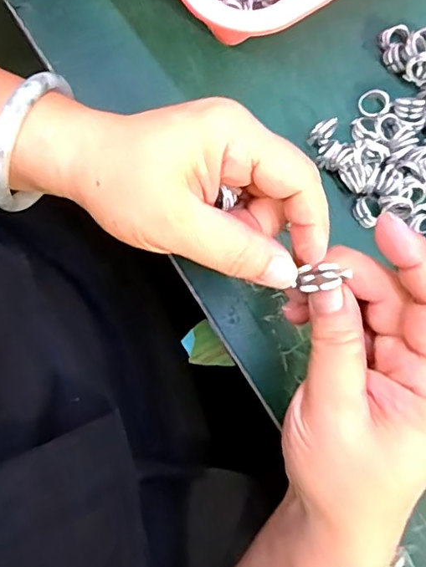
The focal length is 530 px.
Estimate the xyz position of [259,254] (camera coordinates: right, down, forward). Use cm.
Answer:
(1.7, -1.5, 21.1)

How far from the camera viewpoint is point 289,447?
235mm

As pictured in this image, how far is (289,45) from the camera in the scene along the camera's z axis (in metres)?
0.311

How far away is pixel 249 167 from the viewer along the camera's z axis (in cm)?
20.3

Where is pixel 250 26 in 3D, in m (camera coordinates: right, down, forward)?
(0.018, -0.125, 0.235)

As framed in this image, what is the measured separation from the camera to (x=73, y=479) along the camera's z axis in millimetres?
222

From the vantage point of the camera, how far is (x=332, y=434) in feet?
0.729

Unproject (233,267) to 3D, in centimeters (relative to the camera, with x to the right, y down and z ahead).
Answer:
(0.7, -1.0, 21.3)

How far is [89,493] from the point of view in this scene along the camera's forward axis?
228 mm

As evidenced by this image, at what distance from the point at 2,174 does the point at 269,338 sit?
0.165 meters

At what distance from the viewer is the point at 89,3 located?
0.301m

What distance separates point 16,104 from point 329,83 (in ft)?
0.631

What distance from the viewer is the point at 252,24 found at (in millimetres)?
235

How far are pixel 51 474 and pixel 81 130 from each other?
13.2cm

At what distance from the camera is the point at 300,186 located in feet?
0.670

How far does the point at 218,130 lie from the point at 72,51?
156 mm
